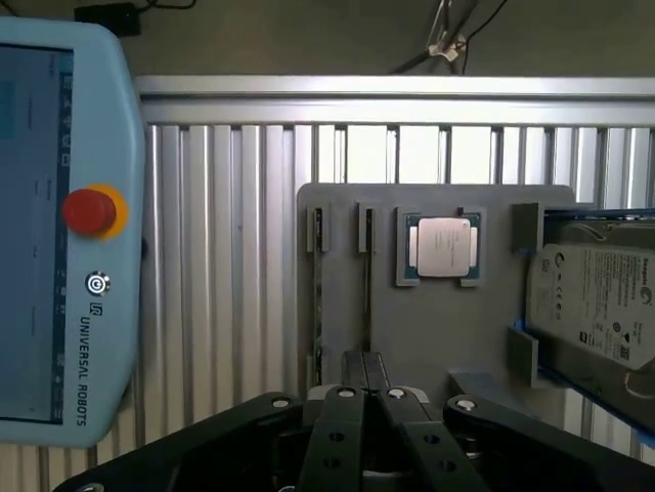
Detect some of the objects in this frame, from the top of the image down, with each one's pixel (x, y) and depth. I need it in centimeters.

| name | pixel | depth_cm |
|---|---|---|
| black power adapter | [122, 19] | 115.5 |
| computer processor chip | [443, 243] | 28.9 |

